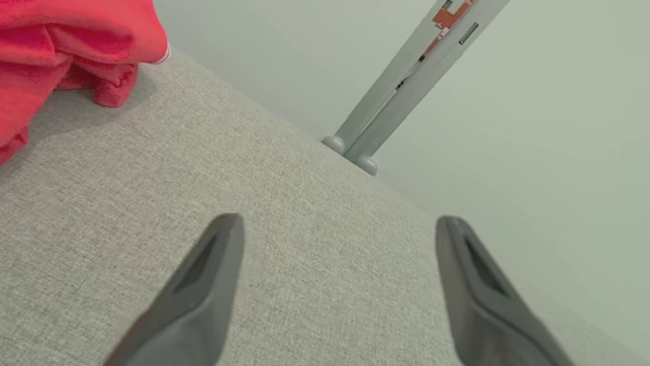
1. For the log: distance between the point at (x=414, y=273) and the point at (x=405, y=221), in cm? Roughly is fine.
8 centimetres
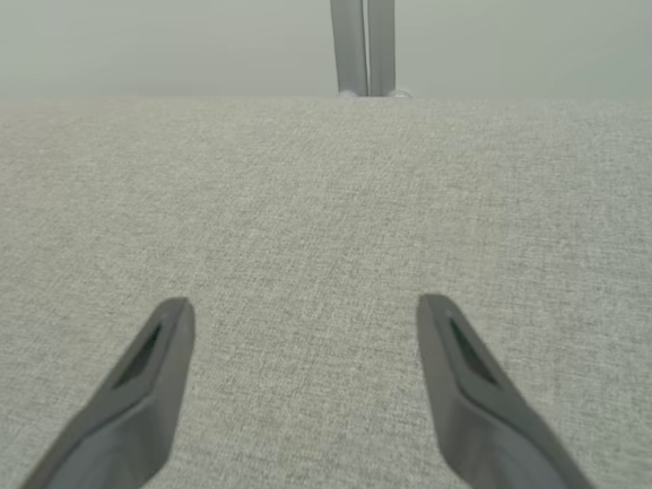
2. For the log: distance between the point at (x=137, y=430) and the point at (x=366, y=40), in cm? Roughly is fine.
67 centimetres
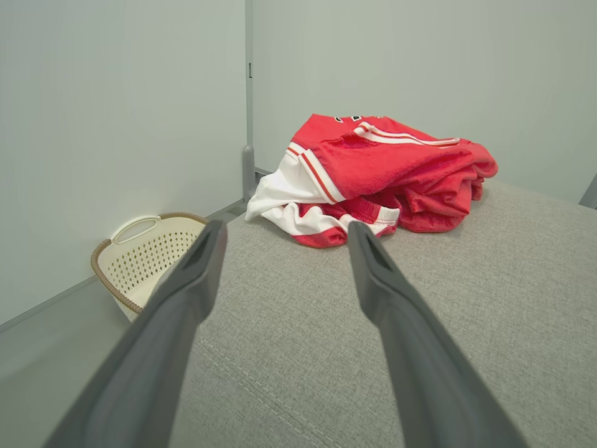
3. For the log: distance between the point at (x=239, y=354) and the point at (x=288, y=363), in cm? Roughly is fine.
4 centimetres
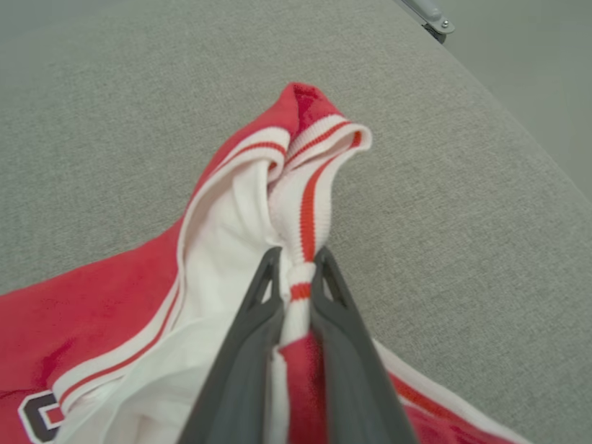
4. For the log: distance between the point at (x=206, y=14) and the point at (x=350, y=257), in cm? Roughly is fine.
25 centimetres
